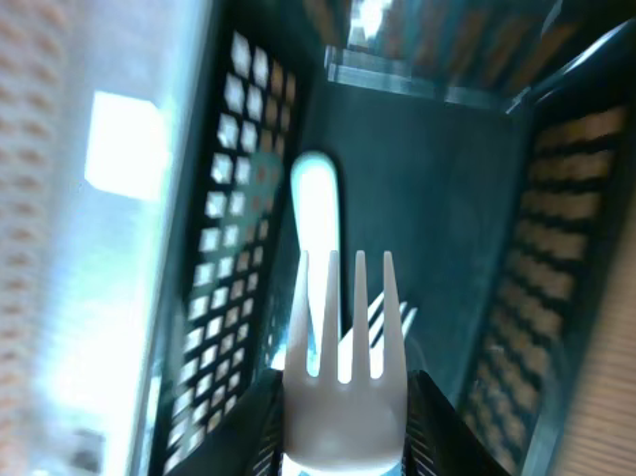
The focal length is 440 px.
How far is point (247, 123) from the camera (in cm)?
15.4
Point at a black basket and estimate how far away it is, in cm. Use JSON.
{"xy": [484, 133], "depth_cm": 19.4}
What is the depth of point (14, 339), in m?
0.229
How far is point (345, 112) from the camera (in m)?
0.202
